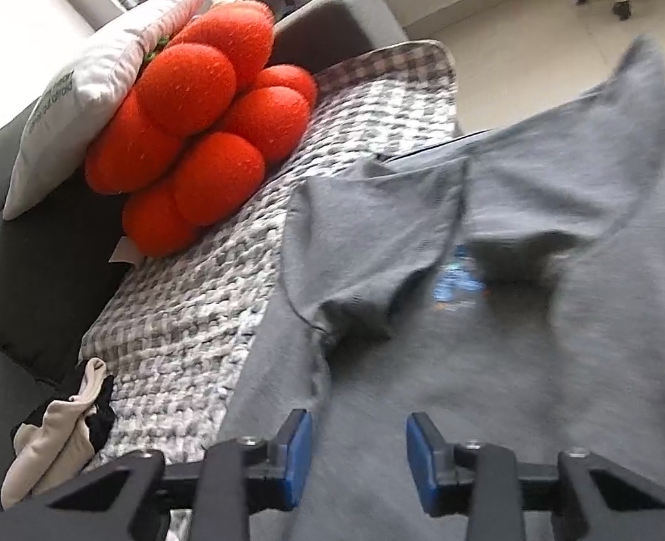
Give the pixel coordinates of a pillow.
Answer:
[94, 78]

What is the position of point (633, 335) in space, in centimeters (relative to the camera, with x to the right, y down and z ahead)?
(12.2, 2.4, 16.6)

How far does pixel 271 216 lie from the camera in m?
0.509

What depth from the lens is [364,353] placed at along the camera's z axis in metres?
0.266

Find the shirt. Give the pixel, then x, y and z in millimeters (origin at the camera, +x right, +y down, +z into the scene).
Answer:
(577,342), at (101, 29, 178)

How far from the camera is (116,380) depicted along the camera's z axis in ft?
1.763

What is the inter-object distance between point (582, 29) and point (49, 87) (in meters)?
1.475

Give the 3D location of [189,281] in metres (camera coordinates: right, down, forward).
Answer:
(-0.171, 0.012, 0.558)

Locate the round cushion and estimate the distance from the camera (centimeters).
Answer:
(204,130), 61.7 centimeters

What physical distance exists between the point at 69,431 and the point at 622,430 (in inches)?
19.50

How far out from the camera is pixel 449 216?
29.6 centimetres

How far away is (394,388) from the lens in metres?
0.239

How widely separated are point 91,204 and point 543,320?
2.542 feet

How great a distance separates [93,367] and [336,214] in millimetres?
383

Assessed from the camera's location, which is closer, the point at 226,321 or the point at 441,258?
the point at 441,258

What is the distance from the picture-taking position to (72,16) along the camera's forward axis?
1163mm

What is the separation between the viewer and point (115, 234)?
2.536 feet

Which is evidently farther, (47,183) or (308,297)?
(47,183)

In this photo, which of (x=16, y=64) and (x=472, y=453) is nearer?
(x=472, y=453)

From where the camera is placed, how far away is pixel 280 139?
61.8 centimetres
